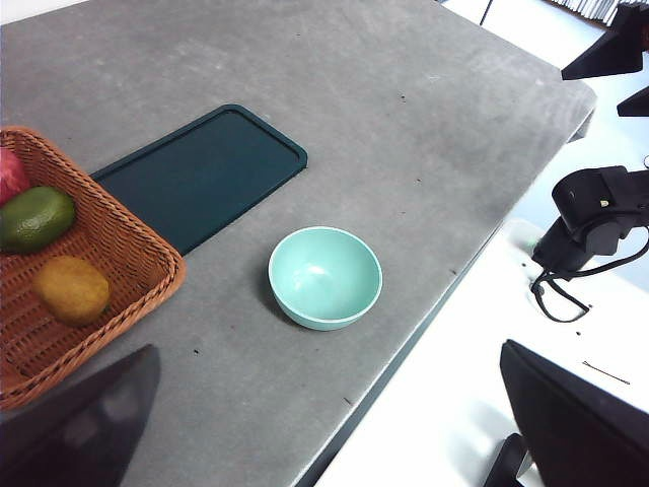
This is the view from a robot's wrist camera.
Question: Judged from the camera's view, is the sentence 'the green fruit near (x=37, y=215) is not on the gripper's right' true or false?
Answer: true

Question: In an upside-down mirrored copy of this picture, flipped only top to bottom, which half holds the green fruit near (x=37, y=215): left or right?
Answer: left

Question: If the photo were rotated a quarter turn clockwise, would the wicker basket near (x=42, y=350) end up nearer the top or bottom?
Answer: top

